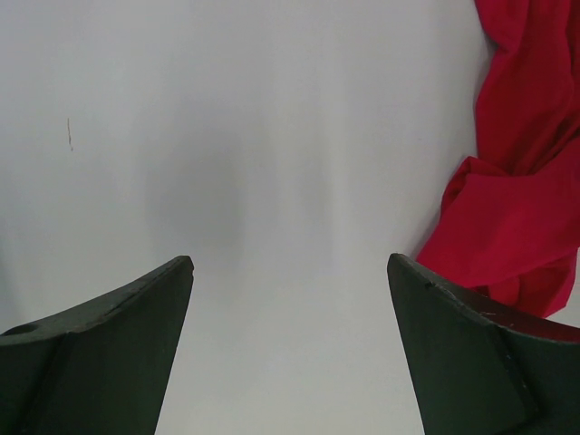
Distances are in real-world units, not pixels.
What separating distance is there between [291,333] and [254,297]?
4.4cm

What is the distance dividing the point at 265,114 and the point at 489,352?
10.06 inches

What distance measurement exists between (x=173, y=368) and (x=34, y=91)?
0.796ft

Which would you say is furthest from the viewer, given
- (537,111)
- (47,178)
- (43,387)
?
(537,111)

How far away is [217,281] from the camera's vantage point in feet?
0.955

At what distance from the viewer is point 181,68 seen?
28.2 cm

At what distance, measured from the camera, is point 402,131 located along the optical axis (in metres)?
0.308

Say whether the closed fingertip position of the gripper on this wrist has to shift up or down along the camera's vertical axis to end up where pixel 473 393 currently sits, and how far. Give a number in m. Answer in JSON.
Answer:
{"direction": "down", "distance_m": 0.022}

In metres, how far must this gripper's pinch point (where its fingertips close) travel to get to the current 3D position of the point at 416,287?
0.054

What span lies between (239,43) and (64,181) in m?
0.177

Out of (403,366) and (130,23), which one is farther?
(403,366)

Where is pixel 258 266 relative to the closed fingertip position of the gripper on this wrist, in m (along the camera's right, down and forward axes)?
(-0.027, 0.021, 0.146)

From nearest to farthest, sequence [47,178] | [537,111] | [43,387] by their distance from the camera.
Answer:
[43,387] < [47,178] < [537,111]

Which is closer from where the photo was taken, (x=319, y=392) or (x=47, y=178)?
(x=47, y=178)

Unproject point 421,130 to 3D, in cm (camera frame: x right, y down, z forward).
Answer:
(11.3, -7.9, 31.0)

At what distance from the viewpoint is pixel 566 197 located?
0.904 feet

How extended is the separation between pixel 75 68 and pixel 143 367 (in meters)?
0.266

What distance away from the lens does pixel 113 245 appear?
0.917 ft

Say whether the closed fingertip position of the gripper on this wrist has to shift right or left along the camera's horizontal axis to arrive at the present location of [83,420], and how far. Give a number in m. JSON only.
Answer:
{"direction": "left", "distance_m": 0.043}

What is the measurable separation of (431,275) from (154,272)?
9.3 cm

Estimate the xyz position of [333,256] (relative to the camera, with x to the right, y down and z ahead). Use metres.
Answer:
(0.035, 0.030, 0.303)

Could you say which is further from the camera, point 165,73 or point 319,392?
point 319,392

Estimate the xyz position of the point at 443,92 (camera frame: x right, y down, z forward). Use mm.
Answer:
(134, -113, 312)

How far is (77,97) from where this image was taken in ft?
0.895

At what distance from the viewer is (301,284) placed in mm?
300

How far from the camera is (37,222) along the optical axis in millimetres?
272

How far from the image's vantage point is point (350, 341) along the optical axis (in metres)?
0.308
